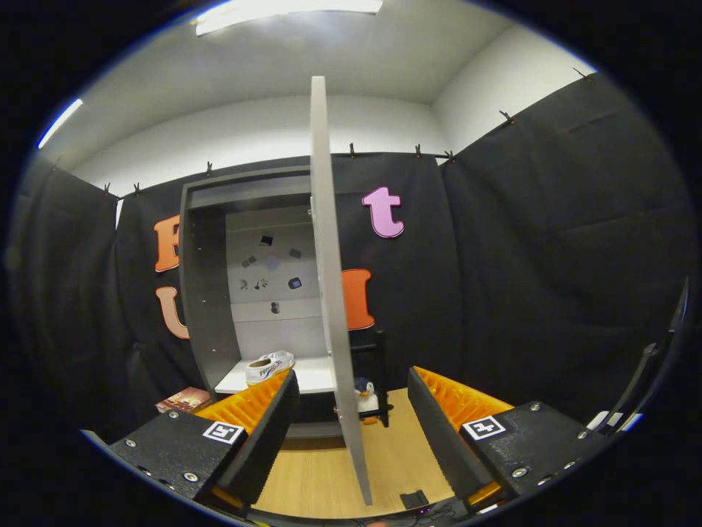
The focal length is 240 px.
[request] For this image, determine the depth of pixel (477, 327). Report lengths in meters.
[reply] 1.030
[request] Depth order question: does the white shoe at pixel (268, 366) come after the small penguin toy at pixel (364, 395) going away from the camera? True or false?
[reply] false
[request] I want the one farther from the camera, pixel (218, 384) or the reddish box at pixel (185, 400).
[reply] reddish box at pixel (185, 400)
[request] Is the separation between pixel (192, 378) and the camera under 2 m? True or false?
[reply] true
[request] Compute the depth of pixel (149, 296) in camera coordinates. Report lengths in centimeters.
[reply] 89.0
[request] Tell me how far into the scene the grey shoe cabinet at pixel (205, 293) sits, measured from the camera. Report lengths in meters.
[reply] 0.603
